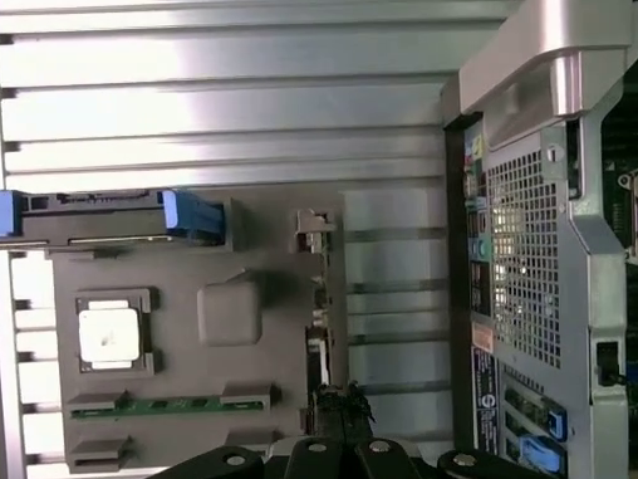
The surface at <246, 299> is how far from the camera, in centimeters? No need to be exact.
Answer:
The surface at <246, 299> lies at roughly 23cm from the camera.
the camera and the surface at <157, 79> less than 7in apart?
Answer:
No.
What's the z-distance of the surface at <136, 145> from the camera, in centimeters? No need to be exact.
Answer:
The estimated depth of the surface at <136, 145> from the camera is 38cm.
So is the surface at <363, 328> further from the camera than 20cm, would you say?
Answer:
Yes.
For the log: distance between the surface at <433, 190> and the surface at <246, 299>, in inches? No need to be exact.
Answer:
Taking depth into account, the surface at <433, 190> and the surface at <246, 299> are 8in apart.
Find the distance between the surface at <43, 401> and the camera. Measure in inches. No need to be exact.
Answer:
Looking through the camera, the surface at <43, 401> is about 15in away.
